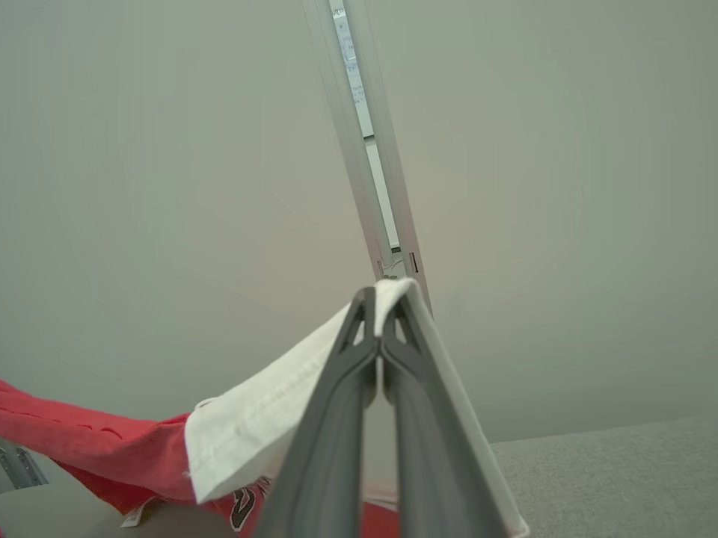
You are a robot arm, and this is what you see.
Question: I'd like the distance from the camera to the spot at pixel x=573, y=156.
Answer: 500 millimeters

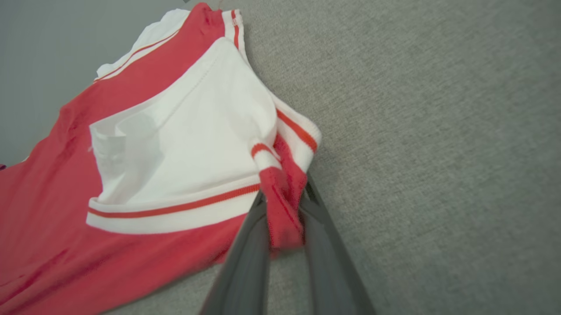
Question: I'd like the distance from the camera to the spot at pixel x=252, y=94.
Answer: 118 millimeters

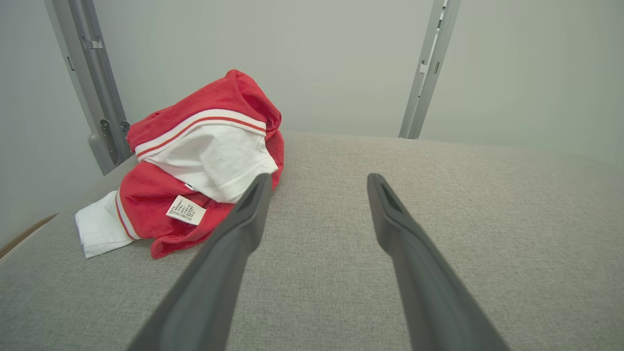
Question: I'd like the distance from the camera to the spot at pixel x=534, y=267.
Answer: 241 millimeters

